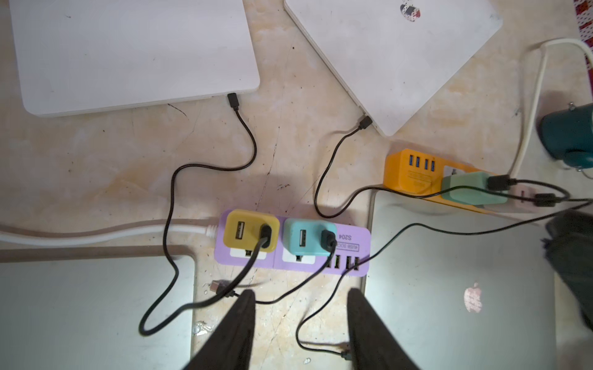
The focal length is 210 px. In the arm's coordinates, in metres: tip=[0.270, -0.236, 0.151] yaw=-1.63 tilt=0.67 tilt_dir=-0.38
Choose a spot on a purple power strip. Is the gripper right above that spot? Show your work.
Purple power strip: pixel (354, 238)
Where the gripper would land: (271, 257)
Error right in the image ≈ 0.088 m
Error up in the image ≈ 0.014 m
Image right, in the arm's axes = (cos(yaw), sin(yaw)) = (cos(-1.63), sin(-1.63)) = (-0.059, -0.998)
Image up, in the arm's axes = (-sin(yaw), cos(yaw)) = (0.998, -0.059)
Move = error right × image right + error up × image up = 0.088 × (-0.059, -0.998) + 0.014 × (0.998, -0.059) = (0.009, -0.089) m
Goal = tip + move = (0.270, -0.236) + (0.009, -0.089) = (0.279, -0.325) m
Length of the move = √(0.009² + (-0.089)²) = 0.089 m
Lined up (within 0.02 m)? 0.089 ≥ 0.02, so no
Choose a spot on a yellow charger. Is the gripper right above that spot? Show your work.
Yellow charger: pixel (248, 229)
Where the gripper would land: (271, 257)
Error right in the image ≈ -0.023 m
Error up in the image ≈ 0.028 m
Image right, in the arm's axes = (cos(yaw), sin(yaw)) = (cos(-1.63), sin(-1.63)) = (-0.059, -0.998)
Image up, in the arm's axes = (-sin(yaw), cos(yaw)) = (0.998, -0.059)
Move = error right × image right + error up × image up = -0.023 × (-0.059, -0.998) + 0.028 × (0.998, -0.059) = (0.029, 0.021) m
Goal = tip + move = (0.270, -0.236) + (0.029, 0.021) = (0.299, -0.215) m
Length of the move = √(0.029² + 0.021²) = 0.036 m
Lined up (within 0.02 m)? 0.036 ≥ 0.02, so no
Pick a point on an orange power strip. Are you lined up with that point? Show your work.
Orange power strip: pixel (404, 173)
Where the gripper would land: (271, 257)
Error right in the image ≈ 0.155 m
Error up in the image ≈ 0.083 m
Image right, in the arm's axes = (cos(yaw), sin(yaw)) = (cos(-1.63), sin(-1.63)) = (-0.059, -0.998)
Image up, in the arm's axes = (-sin(yaw), cos(yaw)) = (0.998, -0.059)
Move = error right × image right + error up × image up = 0.155 × (-0.059, -0.998) + 0.083 × (0.998, -0.059) = (0.074, -0.160) m
Goal = tip + move = (0.270, -0.236) + (0.074, -0.160) = (0.344, -0.396) m
Length of the move = √(0.074² + (-0.160)²) = 0.176 m
Lined up (within 0.02 m)? 0.176 ≥ 0.02, so no
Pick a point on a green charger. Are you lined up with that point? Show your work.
Green charger: pixel (468, 180)
Where the gripper would land: (271, 257)
Error right in the image ≈ 0.205 m
Error up in the image ≈ 0.072 m
Image right, in the arm's axes = (cos(yaw), sin(yaw)) = (cos(-1.63), sin(-1.63)) = (-0.059, -0.998)
Image up, in the arm's axes = (-sin(yaw), cos(yaw)) = (0.998, -0.059)
Move = error right × image right + error up × image up = 0.205 × (-0.059, -0.998) + 0.072 × (0.998, -0.059) = (0.060, -0.209) m
Goal = tip + move = (0.270, -0.236) + (0.060, -0.209) = (0.330, -0.445) m
Length of the move = √(0.060² + (-0.209)²) = 0.217 m
Lined up (within 0.02 m)? 0.217 ≥ 0.02, so no
